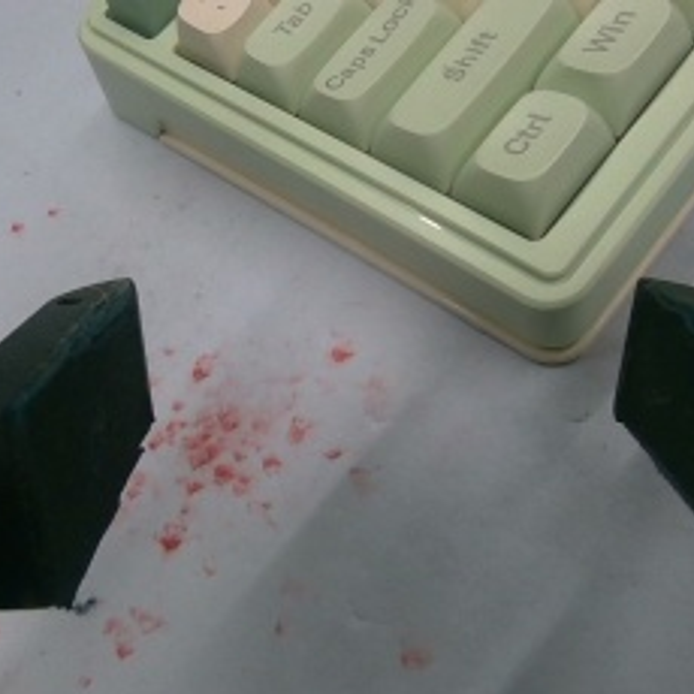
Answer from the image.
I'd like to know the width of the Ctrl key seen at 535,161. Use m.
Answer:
roughly 0.022 meters
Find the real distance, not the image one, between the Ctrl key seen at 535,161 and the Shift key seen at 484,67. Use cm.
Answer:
roughly 2.2 centimeters
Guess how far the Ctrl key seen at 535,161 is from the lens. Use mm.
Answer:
roughly 103 millimeters
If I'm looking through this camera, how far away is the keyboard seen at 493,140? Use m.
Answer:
roughly 0.108 meters
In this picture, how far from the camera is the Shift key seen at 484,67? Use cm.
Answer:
roughly 11.3 centimeters
